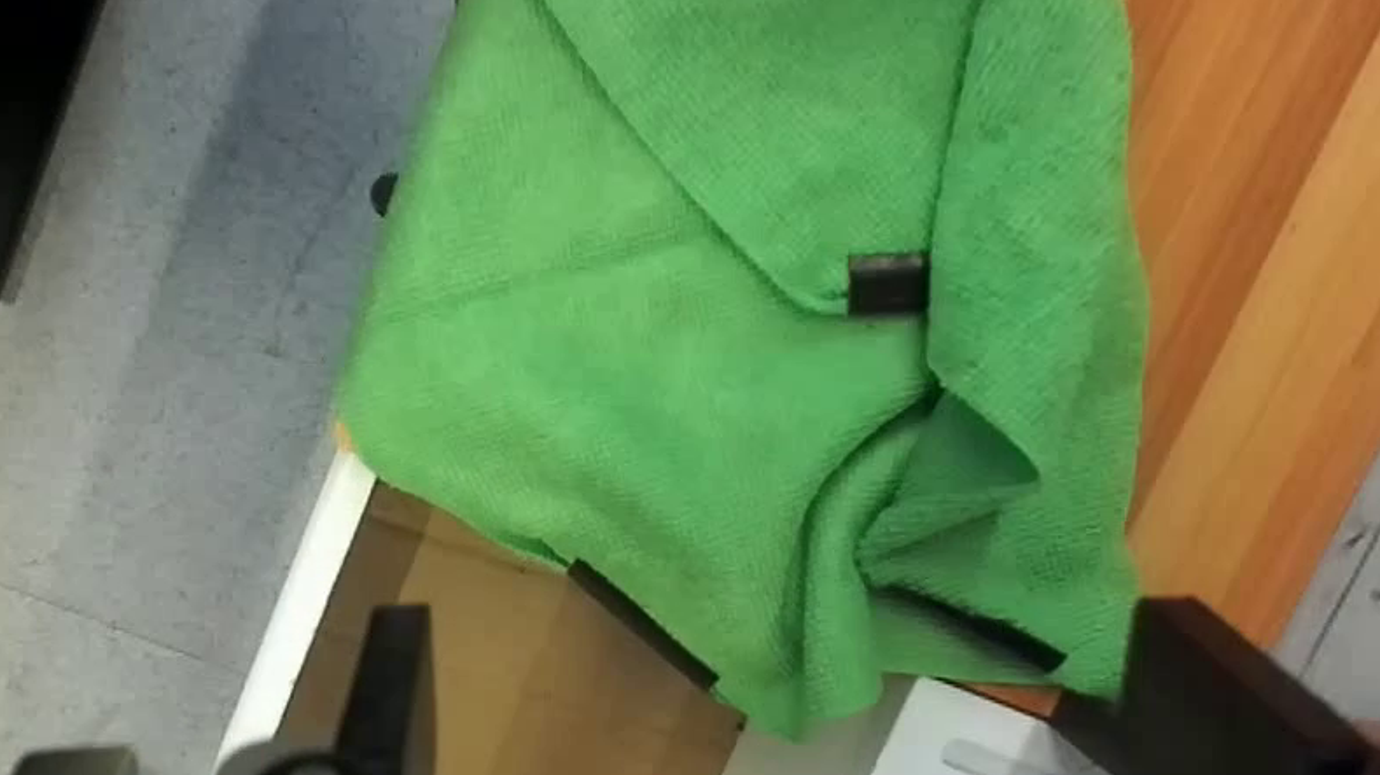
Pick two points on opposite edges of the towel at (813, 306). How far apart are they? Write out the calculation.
Actual span ≈ 17.7 cm
Endpoints: (369, 288), (1145, 321)
Span in pixels = √((1145 - 369)² + (321 - 288)²) = 777 px
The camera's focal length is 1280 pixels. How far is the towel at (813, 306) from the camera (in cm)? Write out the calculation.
Depth = focal length · actual span / span in pixels = 1280 · 17.7 / 777 = 29.2 cm
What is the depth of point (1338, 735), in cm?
12.7
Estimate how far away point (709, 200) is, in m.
0.30
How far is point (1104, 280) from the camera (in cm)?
27.0
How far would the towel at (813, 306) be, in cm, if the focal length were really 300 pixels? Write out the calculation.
Depth = focal length · actual span / span in pixels = 300 · 17.7 / 777 = 6.8 cm
